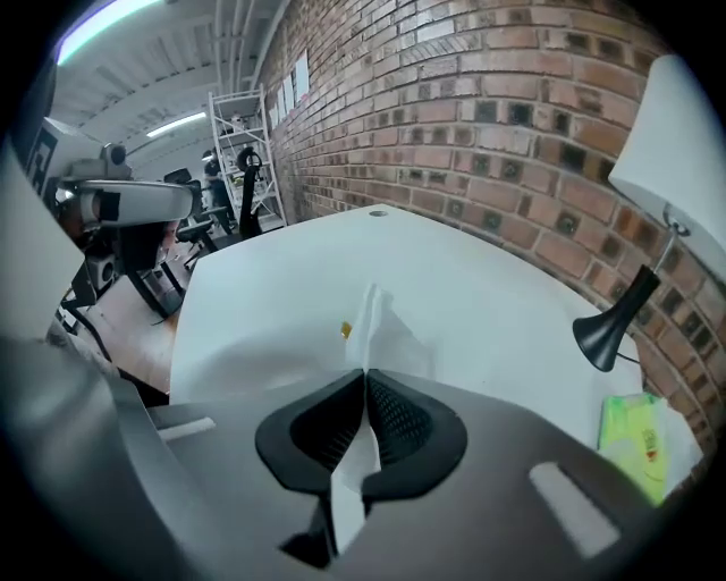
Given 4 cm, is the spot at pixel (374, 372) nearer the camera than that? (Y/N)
N

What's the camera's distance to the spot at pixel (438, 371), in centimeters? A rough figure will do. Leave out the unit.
14

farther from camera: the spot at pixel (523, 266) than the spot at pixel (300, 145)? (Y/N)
N

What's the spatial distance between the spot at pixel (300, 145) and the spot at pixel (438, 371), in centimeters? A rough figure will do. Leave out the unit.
144

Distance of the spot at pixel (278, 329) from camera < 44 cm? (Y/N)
Y

